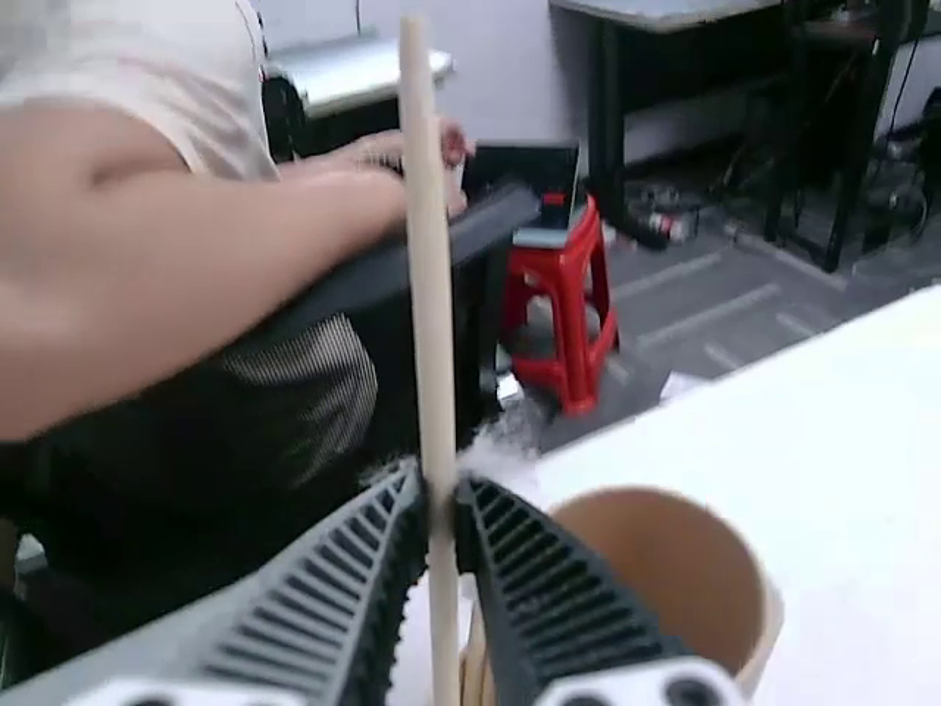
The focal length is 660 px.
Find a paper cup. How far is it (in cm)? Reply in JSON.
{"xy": [687, 565], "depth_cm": 23.7}
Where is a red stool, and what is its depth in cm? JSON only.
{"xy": [540, 271], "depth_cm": 142.5}
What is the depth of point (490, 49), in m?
2.008
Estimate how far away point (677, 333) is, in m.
1.709
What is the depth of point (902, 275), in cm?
175.7
